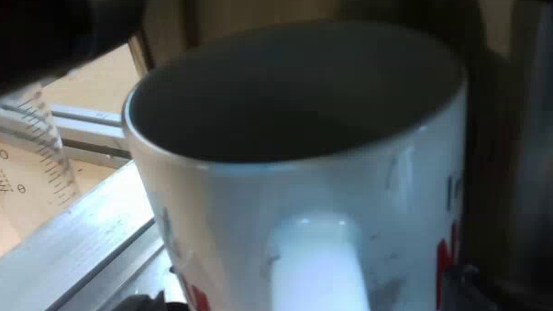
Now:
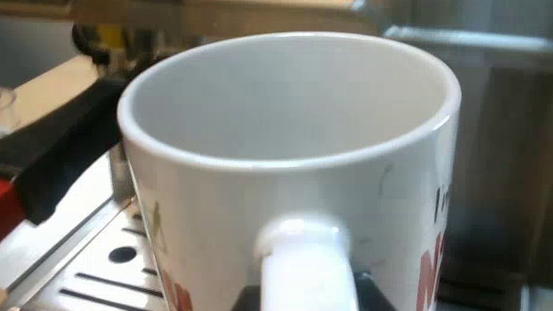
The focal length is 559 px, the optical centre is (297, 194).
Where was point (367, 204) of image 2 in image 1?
moved
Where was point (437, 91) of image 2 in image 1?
moved
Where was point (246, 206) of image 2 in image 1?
moved
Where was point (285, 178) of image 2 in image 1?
moved
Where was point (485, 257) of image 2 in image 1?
out of view
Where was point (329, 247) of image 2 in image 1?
moved
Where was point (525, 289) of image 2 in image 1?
out of view
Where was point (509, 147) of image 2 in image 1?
out of view
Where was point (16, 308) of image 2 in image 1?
out of view
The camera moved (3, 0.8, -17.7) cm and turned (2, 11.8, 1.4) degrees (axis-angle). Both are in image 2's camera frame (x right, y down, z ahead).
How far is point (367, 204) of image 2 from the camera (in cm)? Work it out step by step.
Match in image 1: it moved, so can't triangulate
Depth by eye ≈ 11.8 cm
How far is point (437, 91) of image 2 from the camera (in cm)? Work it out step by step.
Match in image 1: it moved, so can't triangulate
Depth by eye ≈ 14.7 cm
